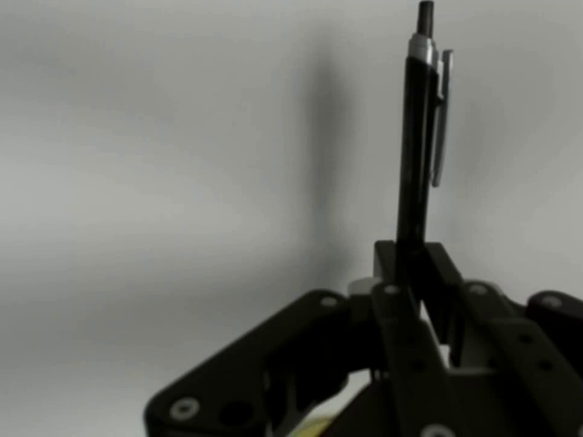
- Give the 3D distance separating the spot at x=490, y=118 and the spot at x=537, y=370. Report lengths in inches. Roughly is fine.
- approx. 5 inches
- Say the depth of the spot at x=23, y=274. Report lengths in inches. Roughly is fine.
- approx. 9 inches
- Do you see a pen anywhere? Answer yes or no.
- yes
